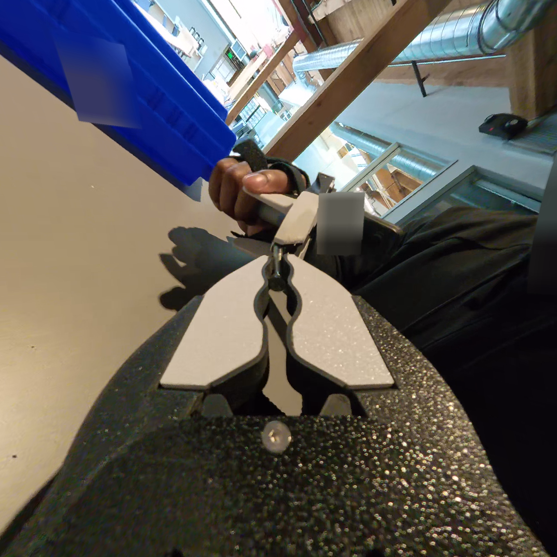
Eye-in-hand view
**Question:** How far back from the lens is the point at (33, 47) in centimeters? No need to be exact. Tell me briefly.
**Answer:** 23 centimetres.

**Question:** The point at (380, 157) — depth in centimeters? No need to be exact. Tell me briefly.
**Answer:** Estimated at 300 centimetres.

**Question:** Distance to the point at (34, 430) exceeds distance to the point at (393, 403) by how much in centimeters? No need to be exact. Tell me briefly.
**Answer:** About 3 centimetres further away.

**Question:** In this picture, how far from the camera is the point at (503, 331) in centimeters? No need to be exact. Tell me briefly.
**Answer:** Maybe 25 centimetres.

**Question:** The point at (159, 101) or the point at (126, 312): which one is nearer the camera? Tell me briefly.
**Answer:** The point at (126, 312), I think.

